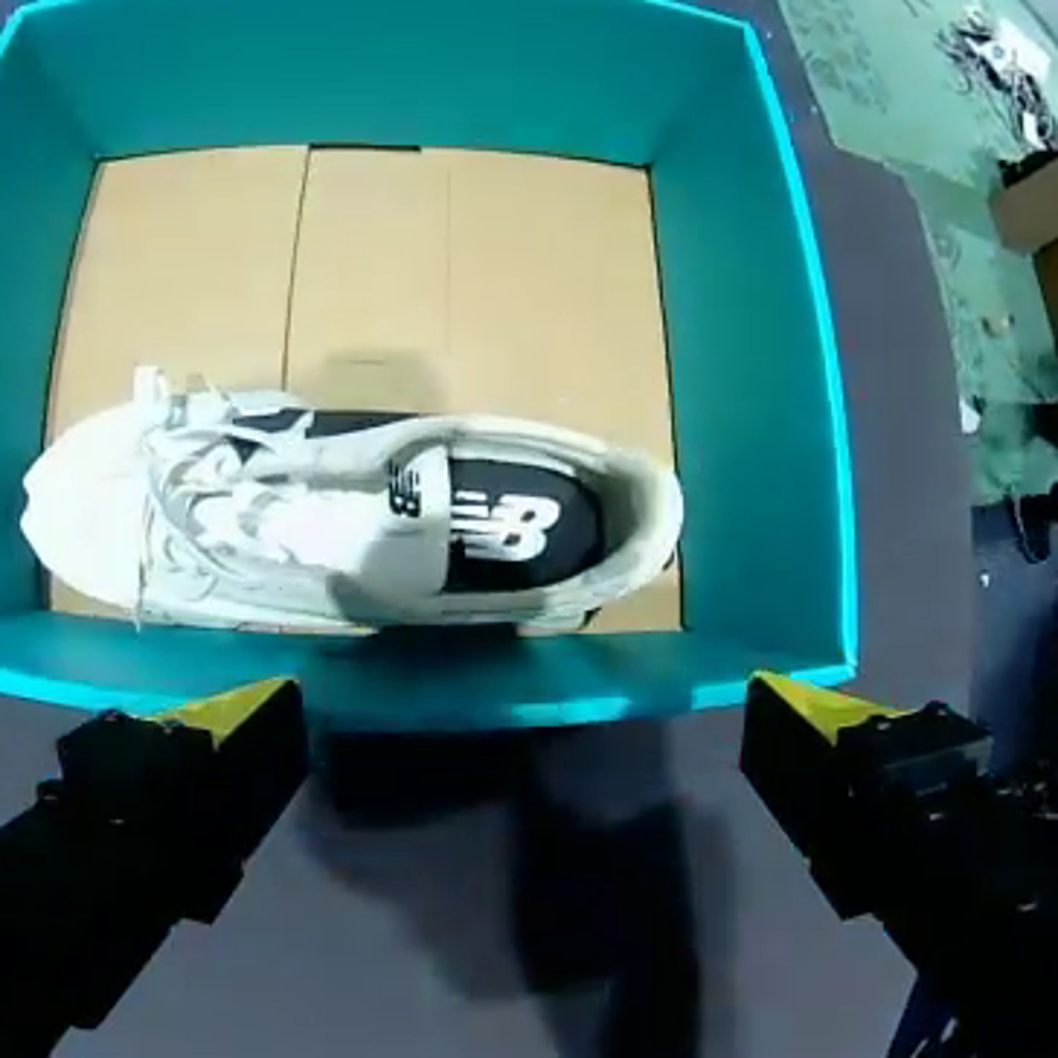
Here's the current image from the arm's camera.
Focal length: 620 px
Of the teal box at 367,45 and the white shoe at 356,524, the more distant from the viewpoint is the teal box.
